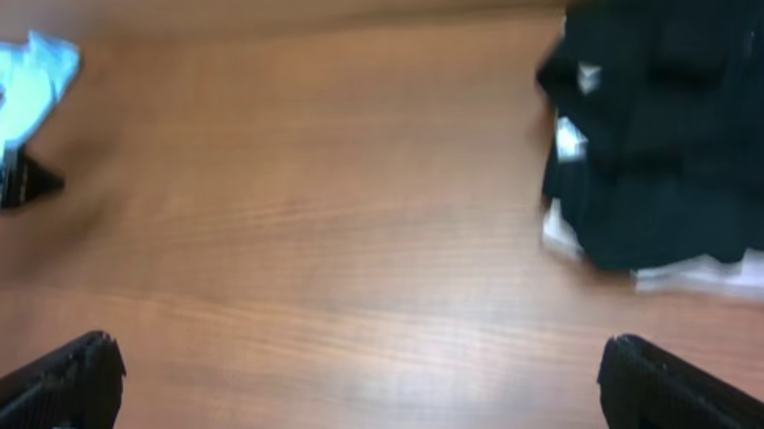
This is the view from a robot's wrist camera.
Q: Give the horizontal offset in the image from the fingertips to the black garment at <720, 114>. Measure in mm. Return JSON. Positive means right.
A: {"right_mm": 275}
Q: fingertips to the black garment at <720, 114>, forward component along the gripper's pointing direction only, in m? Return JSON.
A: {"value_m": 0.30}
